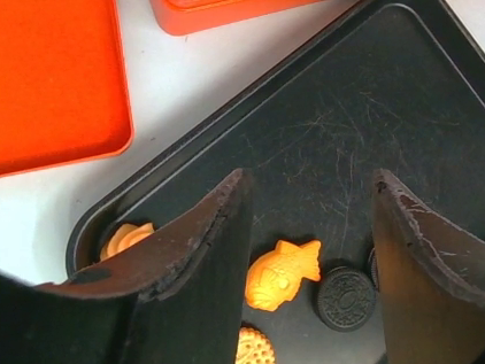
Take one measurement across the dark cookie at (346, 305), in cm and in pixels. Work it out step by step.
Actual size ≈ 4.6 cm
Opposite edges: (346, 265), (346, 331)
Size in pixels = 331 − 265 = 66 px
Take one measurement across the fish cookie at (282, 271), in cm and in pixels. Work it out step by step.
Actual size ≈ 3.6 cm
Opposite edges: (268, 252), (298, 292)
Size in pixels = √((298 − 268)² + (292 − 252)²) = 50 px
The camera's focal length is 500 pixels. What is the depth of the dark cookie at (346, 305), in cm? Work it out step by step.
Distance from the camera = focal length × actual size / size in pixels = 500 × 4.6 / 66 = 34.8 cm
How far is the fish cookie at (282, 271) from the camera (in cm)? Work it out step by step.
Distance from the camera = focal length × actual size / size in pixels = 500 × 3.6 / 50 = 36.0 cm
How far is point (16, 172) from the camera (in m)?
0.30
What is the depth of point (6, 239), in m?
0.30
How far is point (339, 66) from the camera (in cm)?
39.3
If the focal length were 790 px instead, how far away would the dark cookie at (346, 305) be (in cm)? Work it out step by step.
Distance from the camera = focal length × actual size / size in pixels = 790 × 4.6 / 66 = 55.1 cm
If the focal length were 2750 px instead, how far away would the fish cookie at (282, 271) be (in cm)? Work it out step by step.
Distance from the camera = focal length × actual size / size in pixels = 2750 × 3.6 / 50 = 198.0 cm
